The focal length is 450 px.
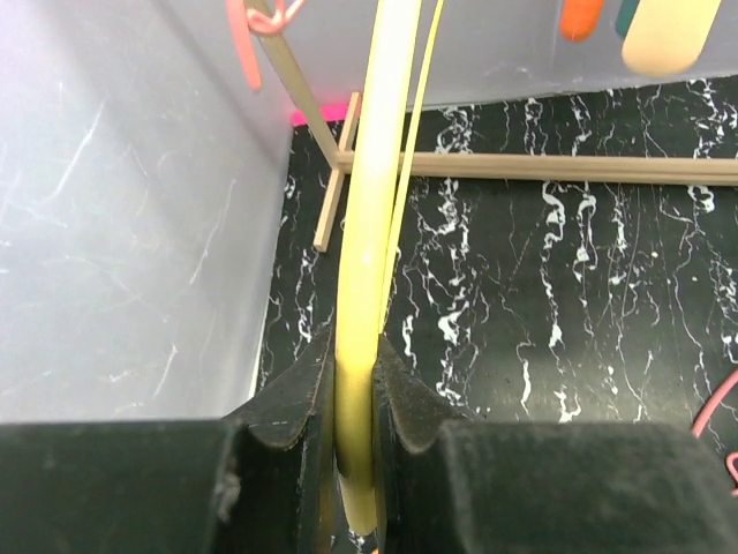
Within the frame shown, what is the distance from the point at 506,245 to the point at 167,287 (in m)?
0.415

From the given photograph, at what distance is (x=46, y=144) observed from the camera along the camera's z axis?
1.139ft

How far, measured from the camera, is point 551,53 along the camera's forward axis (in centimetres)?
61.2

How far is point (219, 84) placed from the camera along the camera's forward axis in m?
0.555

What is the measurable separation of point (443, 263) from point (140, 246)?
0.365 metres

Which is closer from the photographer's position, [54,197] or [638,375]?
[54,197]

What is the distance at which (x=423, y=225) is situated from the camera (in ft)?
2.069

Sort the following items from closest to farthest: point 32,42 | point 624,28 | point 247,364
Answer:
point 624,28 → point 32,42 → point 247,364

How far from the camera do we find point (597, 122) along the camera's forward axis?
618 millimetres

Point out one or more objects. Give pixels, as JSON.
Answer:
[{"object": "pale yellow hanger", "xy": [371, 231]}]

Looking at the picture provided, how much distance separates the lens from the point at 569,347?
526mm

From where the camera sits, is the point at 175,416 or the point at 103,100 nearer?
the point at 103,100

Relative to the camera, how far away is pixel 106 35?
1.292 feet

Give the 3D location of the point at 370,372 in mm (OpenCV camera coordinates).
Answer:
(3, 23, 113)

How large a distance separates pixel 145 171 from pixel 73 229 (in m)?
0.102

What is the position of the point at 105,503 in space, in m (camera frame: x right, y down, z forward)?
(-0.017, 0.015, 0.030)

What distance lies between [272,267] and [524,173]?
0.375m

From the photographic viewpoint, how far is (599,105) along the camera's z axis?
0.627m
